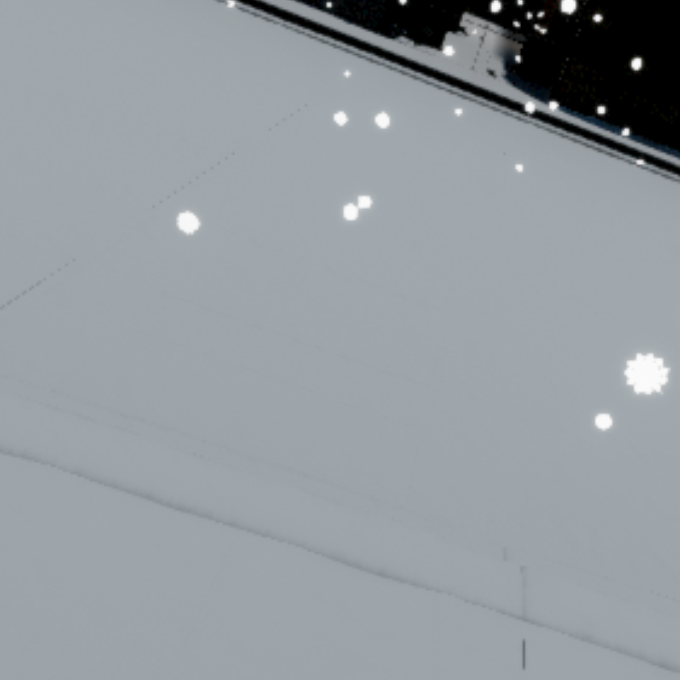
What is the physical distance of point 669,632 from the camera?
10.4 ft

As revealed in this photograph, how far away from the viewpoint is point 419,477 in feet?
14.0

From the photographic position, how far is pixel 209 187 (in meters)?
7.40

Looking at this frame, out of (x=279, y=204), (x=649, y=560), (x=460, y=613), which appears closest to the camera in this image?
(x=460, y=613)

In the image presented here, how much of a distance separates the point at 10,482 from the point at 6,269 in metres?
2.32

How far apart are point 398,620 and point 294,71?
38.8 ft

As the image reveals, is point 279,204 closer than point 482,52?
Yes

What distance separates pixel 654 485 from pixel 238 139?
6.06m

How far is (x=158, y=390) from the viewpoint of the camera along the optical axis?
4.33 m

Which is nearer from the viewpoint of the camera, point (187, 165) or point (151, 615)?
point (151, 615)

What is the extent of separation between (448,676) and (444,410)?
2.45 metres

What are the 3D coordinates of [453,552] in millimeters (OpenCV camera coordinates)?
(511, 950, 3307)

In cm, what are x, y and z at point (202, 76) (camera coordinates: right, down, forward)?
(-174, -341, 1108)

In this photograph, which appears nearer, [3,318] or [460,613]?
[460,613]

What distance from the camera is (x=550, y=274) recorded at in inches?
324

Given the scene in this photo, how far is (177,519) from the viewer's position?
310 centimetres

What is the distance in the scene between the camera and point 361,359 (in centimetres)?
531

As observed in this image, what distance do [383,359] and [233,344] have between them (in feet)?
3.47

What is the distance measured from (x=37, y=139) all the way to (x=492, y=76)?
14.8m

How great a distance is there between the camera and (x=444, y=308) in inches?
257

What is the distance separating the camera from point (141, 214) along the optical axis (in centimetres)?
640

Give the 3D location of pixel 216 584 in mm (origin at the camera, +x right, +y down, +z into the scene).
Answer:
(-446, 914, 2845)

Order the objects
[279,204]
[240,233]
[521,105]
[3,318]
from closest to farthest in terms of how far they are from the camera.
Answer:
[3,318]
[240,233]
[279,204]
[521,105]
